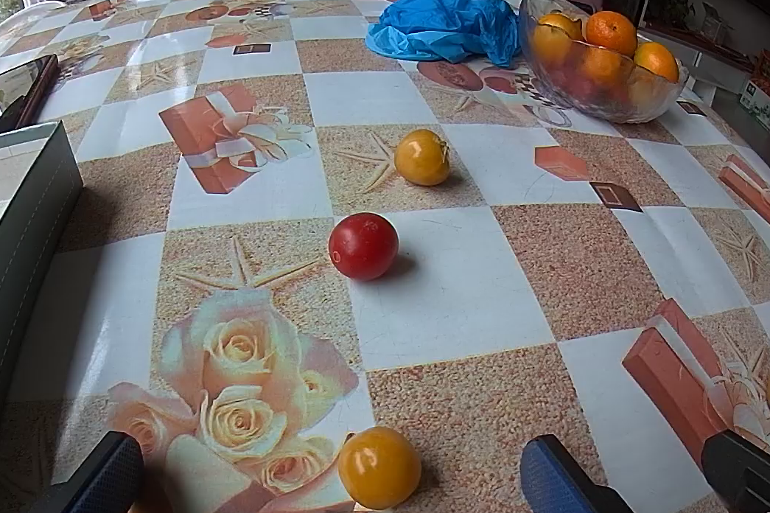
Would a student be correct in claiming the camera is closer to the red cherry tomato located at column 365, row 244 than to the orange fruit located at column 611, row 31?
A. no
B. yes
B. yes
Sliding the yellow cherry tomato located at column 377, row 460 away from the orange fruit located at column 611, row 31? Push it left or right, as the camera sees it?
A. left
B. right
A. left
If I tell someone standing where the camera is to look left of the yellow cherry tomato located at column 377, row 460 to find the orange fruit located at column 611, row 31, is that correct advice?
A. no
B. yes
A. no
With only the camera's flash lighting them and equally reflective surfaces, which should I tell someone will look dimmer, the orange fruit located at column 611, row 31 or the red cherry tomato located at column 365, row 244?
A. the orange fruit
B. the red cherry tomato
A. the orange fruit
